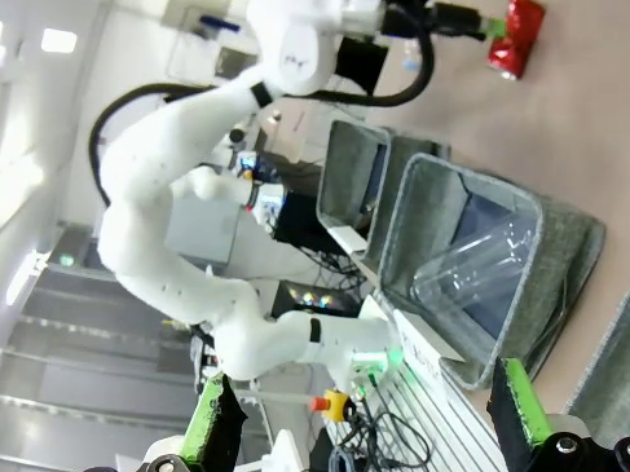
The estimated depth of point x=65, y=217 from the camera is 564.8 cm.
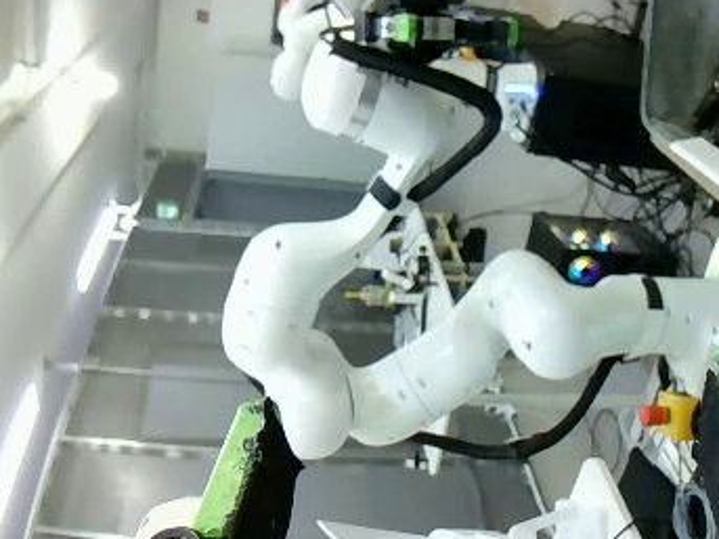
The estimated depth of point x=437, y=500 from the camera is 382.4 cm.
